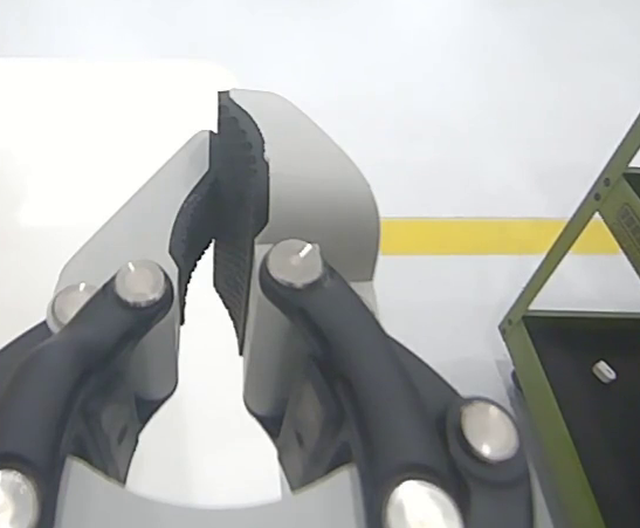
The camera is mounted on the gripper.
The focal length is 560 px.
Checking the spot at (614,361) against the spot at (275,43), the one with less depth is the spot at (614,361).
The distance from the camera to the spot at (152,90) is 0.48 metres.
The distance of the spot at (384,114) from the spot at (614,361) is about 0.82 metres.
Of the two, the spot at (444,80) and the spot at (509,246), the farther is the spot at (444,80).
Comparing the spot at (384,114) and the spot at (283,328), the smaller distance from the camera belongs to the spot at (283,328).
